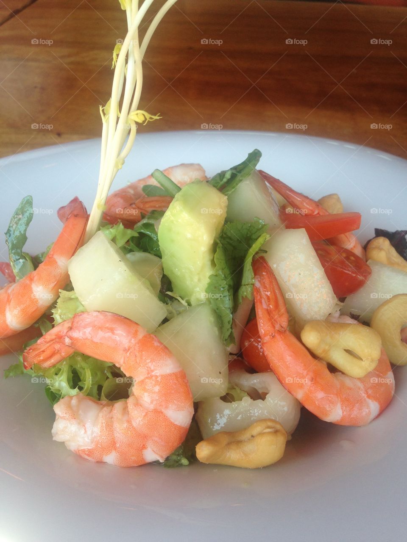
Q: How wide should I open the fingers to get around the prawn tail near 268,300 in millimetres?
A: 9
Q: Compute the real length of the prawn tail near 268,300. (Unit: millimetres)
A: 25
Q: How far should the jaws open to grab the cooked prawn near 118,418 in millimetres?
A: 50
Q: Depth to the cooked prawn near 118,418, please. (Unit: millimetres)
A: 243
Q: Which one is more distant from the lens: the red tomato wedge near 322,224 or the prawn tail near 268,300?
A: red tomato wedge
